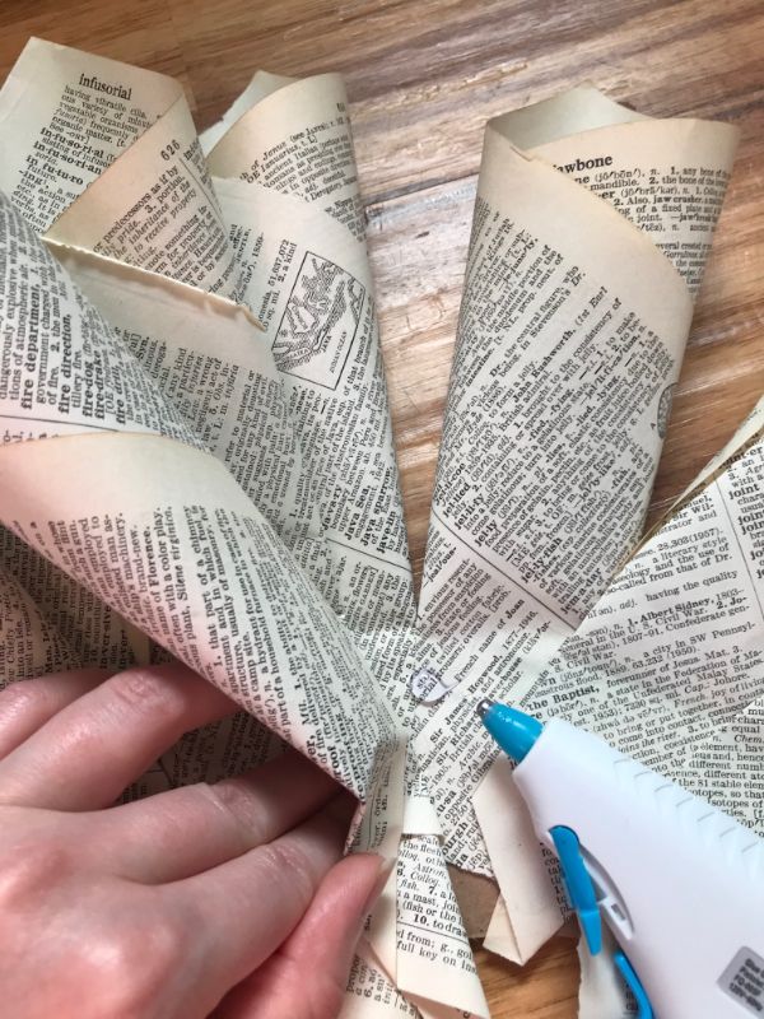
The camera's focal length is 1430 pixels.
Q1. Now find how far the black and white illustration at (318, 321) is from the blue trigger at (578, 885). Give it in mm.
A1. About 136 millimetres

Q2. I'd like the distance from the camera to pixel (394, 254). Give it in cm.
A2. About 34.0 centimetres

